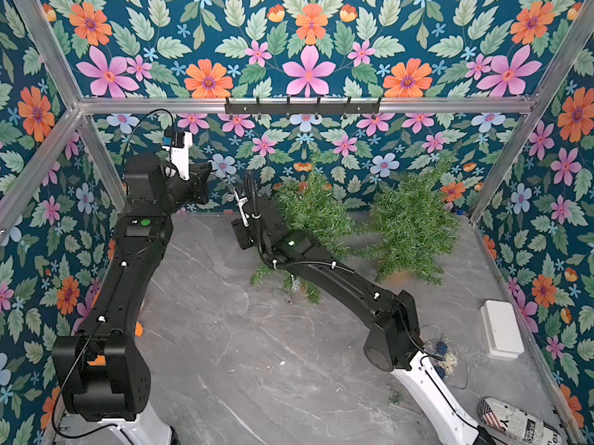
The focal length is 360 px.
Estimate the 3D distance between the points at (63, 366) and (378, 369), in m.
0.49
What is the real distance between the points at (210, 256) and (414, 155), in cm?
69.3
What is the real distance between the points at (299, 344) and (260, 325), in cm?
11.7
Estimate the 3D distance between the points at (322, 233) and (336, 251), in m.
0.05
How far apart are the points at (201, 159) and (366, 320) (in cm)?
73.2
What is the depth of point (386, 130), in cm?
103.2
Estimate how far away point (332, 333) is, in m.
0.96
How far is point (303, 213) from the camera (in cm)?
80.0
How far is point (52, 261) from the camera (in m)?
0.90
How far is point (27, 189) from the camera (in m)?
0.76
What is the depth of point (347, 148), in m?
1.08
